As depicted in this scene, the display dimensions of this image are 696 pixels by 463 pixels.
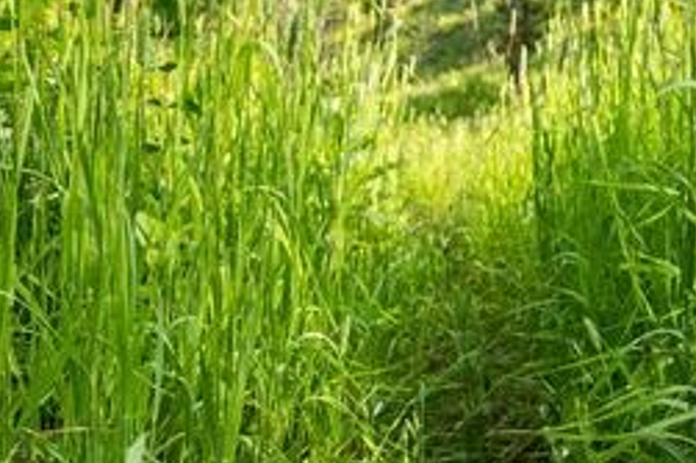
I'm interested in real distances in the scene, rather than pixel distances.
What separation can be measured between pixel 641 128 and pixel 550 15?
952 mm

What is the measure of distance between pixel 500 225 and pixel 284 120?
5.05 feet

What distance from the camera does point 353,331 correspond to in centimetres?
212

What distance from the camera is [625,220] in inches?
66.3

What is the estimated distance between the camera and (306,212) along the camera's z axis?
1.85 m

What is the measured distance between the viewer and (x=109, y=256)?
3.58 feet

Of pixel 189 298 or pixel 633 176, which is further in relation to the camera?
pixel 633 176

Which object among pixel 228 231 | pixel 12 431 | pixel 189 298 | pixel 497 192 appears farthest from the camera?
pixel 497 192

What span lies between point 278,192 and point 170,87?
0.60 metres

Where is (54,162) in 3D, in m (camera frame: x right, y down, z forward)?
(-0.34, -0.08, 1.26)

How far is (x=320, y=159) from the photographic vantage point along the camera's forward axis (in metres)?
2.07

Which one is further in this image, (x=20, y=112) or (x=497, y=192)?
(x=497, y=192)

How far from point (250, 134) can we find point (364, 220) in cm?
92

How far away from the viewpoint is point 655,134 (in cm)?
203

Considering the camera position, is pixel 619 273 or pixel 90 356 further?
pixel 619 273

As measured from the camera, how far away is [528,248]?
2616 millimetres

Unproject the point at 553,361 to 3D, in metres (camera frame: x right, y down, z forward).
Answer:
(0.40, 0.25, 1.91)

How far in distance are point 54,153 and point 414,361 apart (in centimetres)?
112

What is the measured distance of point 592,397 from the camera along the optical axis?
1.54m

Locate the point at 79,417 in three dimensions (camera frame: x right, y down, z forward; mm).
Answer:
(-278, 196, 1103)

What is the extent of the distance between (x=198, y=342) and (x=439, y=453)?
0.70 meters

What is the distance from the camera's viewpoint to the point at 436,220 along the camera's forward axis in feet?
14.1

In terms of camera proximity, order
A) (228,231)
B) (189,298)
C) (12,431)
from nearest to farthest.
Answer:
1. (12,431)
2. (189,298)
3. (228,231)
